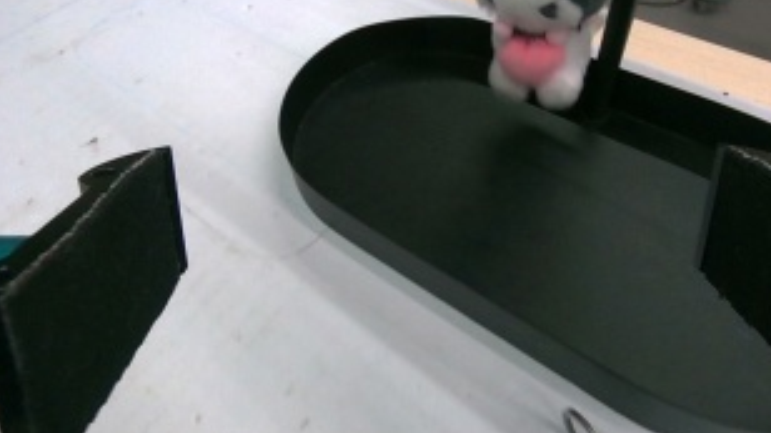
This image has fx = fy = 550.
Operator: Exceeds 0.39 inches in width: the pink heart at (529, 56)? (yes/no)
Robot: yes
Operator: Quick one: depth of the pink heart at (529, 56)? Reply in plain English.
Robot: The pink heart at (529, 56) sits about 9.4 inches away.
